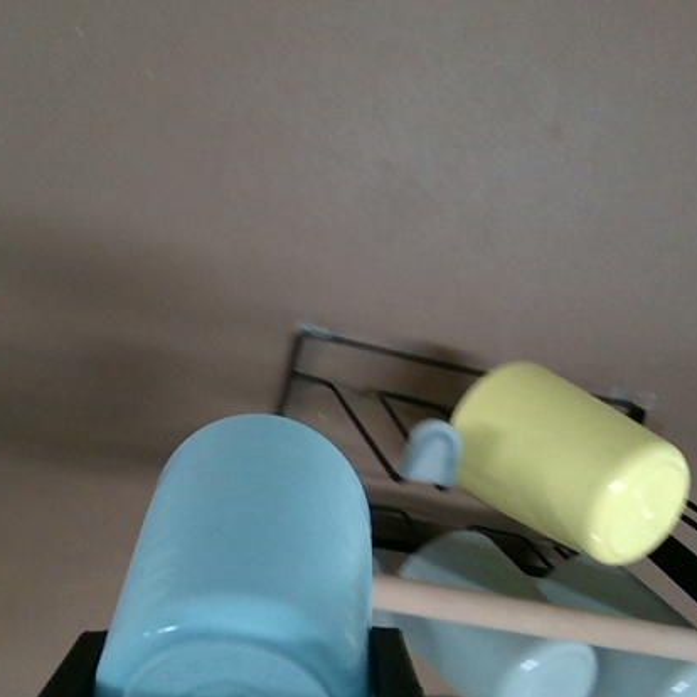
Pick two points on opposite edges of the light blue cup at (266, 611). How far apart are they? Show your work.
True size ≈ 5.4 cm
Edge pixels: (116, 609), (369, 613)
Size in the image = √((369 - 116)² + (613 - 609)²) = 253 px
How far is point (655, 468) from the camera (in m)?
0.271
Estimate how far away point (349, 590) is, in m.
0.141
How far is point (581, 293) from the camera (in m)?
0.400
